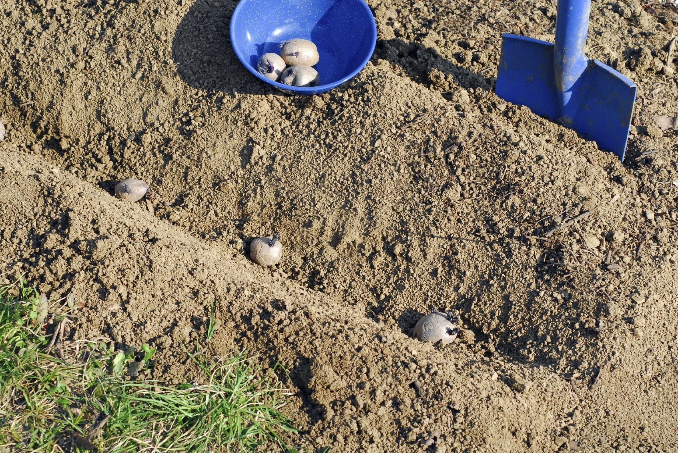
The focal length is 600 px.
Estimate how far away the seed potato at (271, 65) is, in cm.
387.5
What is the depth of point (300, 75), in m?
3.803
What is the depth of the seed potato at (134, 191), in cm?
371.1
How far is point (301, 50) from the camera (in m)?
3.951
